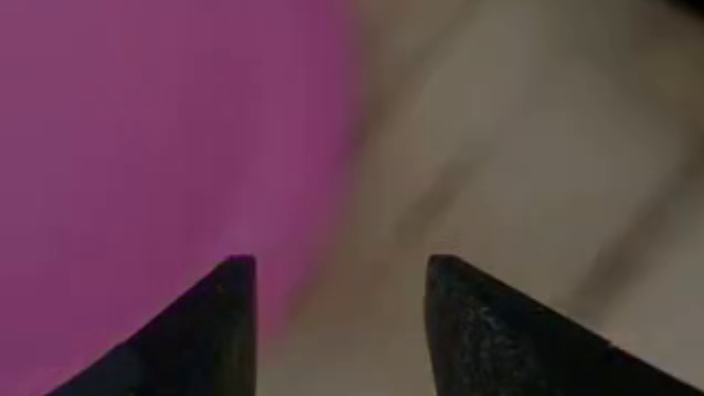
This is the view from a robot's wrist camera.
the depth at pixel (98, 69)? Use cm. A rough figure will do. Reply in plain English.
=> It's 18 centimeters away.
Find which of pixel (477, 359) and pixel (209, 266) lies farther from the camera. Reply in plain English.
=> Pixel (209, 266) is more distant.
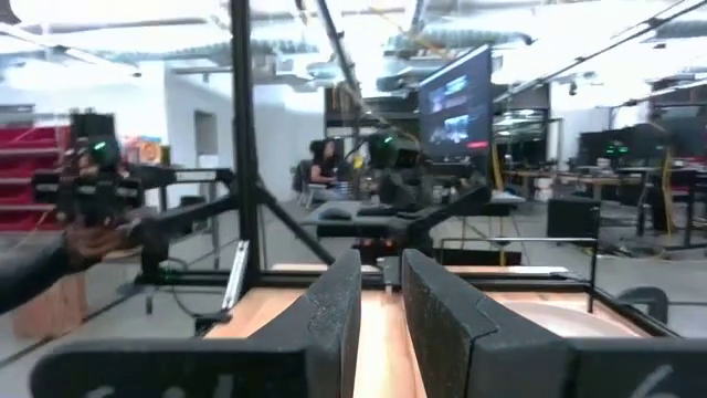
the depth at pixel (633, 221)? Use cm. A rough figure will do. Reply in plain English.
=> It's 368 centimeters away.
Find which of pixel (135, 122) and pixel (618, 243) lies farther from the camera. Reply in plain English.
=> Pixel (135, 122) is more distant.
